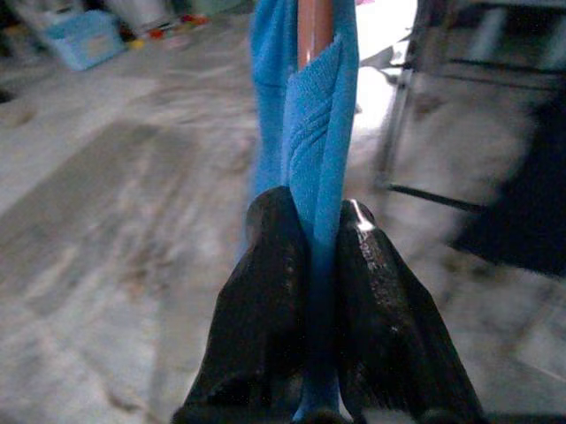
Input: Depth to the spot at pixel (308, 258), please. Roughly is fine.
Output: Close to 3 inches.
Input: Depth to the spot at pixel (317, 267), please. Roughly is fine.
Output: Close to 3 inches.
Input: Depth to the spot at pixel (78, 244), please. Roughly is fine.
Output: Close to 39 inches.
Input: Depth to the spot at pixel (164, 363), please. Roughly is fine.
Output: Close to 30 inches.
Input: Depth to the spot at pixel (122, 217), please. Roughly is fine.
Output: Close to 41 inches.
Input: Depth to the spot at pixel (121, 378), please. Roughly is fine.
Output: Close to 30 inches.
